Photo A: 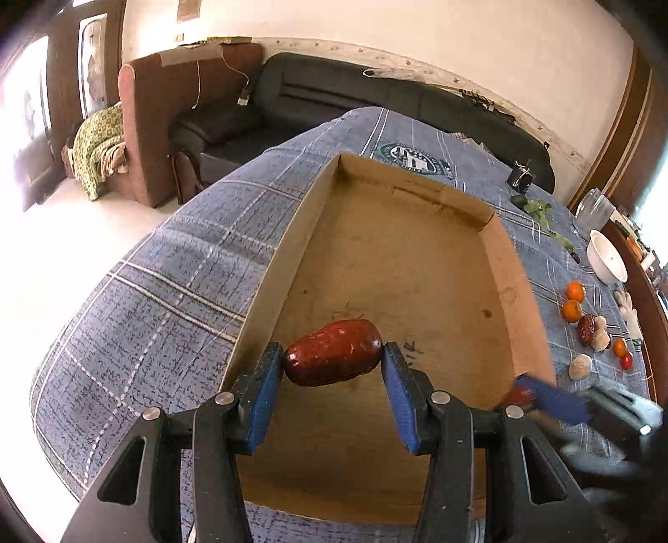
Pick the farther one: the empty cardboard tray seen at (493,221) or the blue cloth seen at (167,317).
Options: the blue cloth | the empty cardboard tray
the empty cardboard tray
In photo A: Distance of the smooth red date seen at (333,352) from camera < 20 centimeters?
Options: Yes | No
Yes
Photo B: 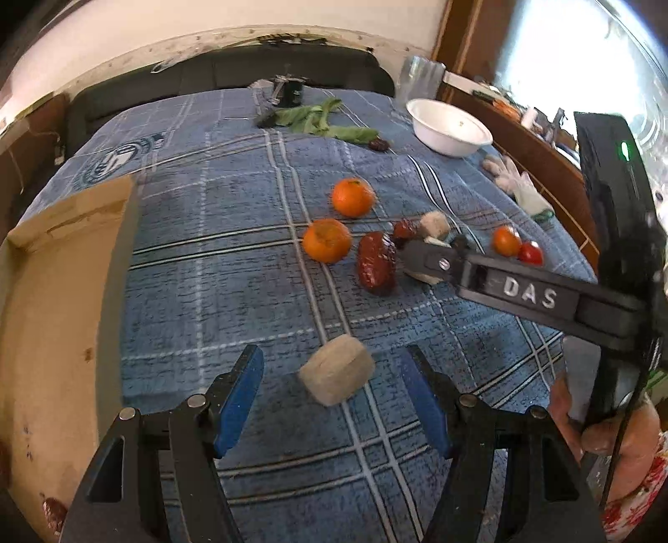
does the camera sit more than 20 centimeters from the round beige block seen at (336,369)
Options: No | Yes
No
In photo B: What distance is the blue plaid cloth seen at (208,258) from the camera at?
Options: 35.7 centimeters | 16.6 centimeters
16.6 centimeters
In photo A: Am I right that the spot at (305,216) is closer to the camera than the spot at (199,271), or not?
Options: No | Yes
No
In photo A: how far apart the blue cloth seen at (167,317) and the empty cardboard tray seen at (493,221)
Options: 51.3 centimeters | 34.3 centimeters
34.3 centimeters
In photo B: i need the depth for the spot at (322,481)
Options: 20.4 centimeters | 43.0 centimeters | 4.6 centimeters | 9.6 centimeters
9.6 centimeters
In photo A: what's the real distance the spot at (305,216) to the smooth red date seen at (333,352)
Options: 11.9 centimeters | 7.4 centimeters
11.9 centimeters
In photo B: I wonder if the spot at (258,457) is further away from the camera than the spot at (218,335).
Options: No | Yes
No
